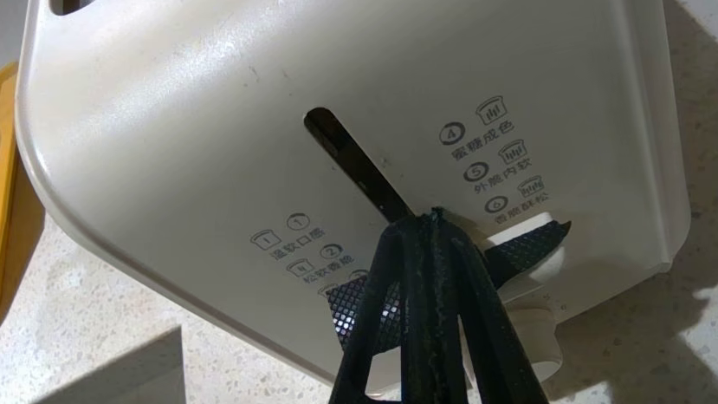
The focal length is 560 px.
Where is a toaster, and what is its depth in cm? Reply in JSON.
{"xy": [279, 97], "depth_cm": 9.3}
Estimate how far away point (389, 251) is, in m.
0.111
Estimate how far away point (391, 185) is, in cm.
11.1
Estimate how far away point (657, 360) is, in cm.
18.3
